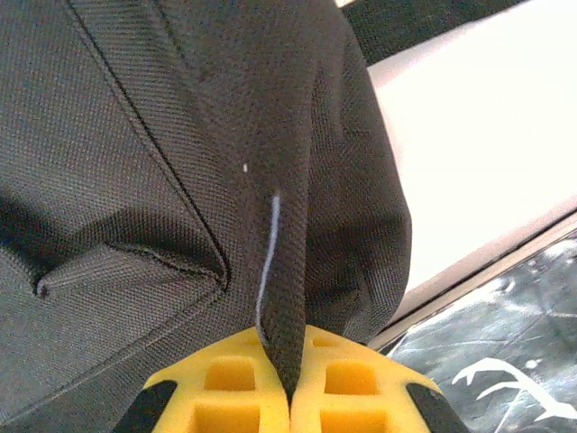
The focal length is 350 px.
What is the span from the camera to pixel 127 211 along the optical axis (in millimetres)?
157

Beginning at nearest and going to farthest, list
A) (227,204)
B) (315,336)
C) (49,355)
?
(315,336) → (227,204) → (49,355)

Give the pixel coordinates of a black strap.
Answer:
[287,298]

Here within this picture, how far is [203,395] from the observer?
60 millimetres

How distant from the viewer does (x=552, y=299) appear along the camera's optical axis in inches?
5.81

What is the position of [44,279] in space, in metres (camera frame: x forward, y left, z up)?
(0.169, 0.117, -0.031)

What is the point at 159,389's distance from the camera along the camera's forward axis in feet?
0.201

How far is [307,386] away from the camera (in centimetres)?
6.4

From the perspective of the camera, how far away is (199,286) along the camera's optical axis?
15.9cm

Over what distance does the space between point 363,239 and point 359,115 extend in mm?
50

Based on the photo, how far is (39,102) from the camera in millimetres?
149

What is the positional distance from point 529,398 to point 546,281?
5.4cm

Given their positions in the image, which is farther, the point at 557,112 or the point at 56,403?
the point at 56,403

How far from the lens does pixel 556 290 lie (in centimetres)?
14.6

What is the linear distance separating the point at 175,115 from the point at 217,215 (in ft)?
0.144

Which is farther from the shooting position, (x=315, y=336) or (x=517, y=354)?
(x=517, y=354)

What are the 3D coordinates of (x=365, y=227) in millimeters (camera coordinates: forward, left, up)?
(148, -33, -5)

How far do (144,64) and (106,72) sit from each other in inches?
0.69
